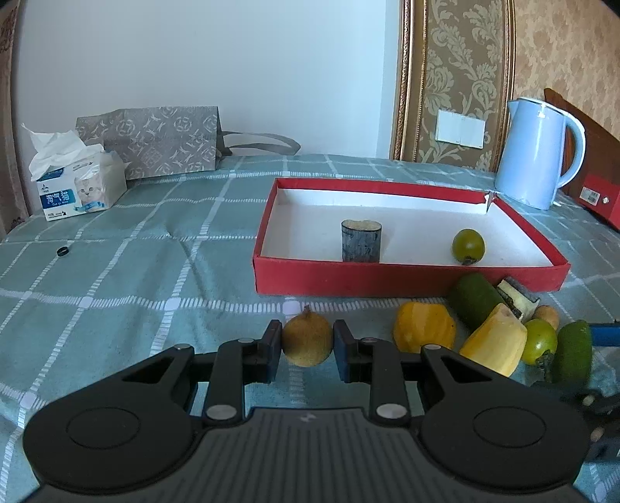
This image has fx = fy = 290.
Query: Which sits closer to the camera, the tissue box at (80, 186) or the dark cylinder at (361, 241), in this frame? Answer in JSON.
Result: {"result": "dark cylinder"}
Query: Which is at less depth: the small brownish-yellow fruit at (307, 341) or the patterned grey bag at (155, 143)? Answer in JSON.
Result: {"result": "small brownish-yellow fruit"}
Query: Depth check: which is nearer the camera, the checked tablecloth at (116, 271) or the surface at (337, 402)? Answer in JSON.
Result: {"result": "surface at (337, 402)"}
